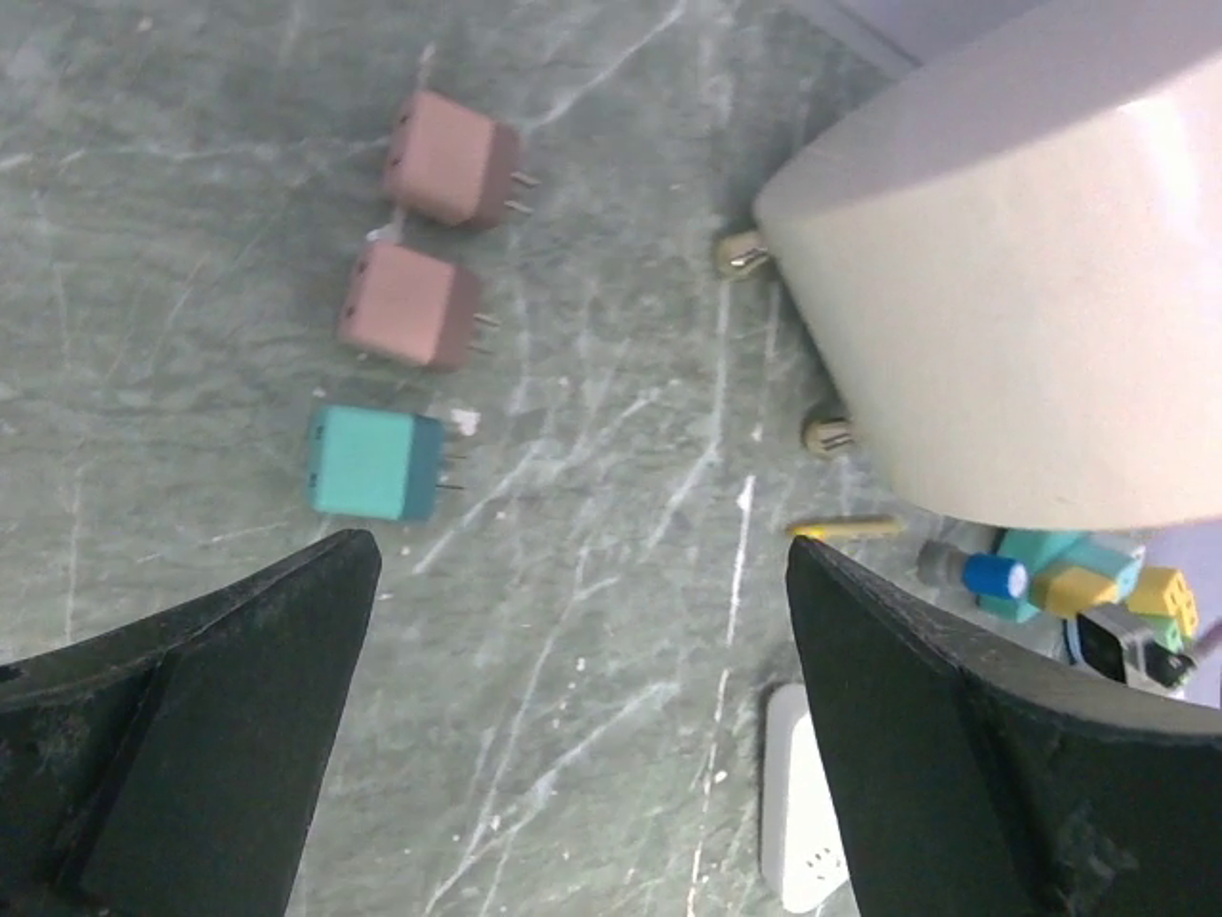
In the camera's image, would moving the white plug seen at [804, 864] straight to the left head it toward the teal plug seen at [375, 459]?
Yes
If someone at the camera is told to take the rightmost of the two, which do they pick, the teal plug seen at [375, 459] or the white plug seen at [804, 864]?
The white plug
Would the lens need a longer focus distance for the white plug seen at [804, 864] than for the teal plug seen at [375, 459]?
Yes
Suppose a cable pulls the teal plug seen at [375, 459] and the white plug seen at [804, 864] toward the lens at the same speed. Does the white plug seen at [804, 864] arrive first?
No
